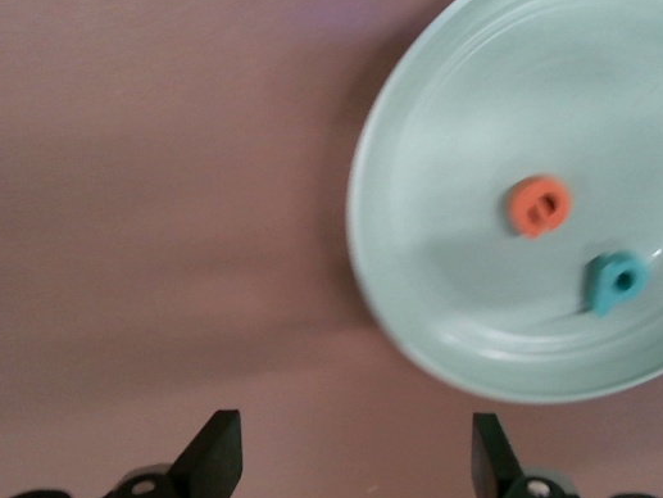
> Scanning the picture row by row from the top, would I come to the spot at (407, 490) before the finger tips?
No.
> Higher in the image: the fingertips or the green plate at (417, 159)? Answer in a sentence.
In the image, the green plate at (417, 159) appears higher than the fingertips.
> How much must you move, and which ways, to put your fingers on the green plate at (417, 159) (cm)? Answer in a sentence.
In gripper coordinates, the offset from the fingertips to the green plate at (417, 159) is 2.1 centimeters to the right, 9.2 centimeters up and 4.9 centimeters forward.
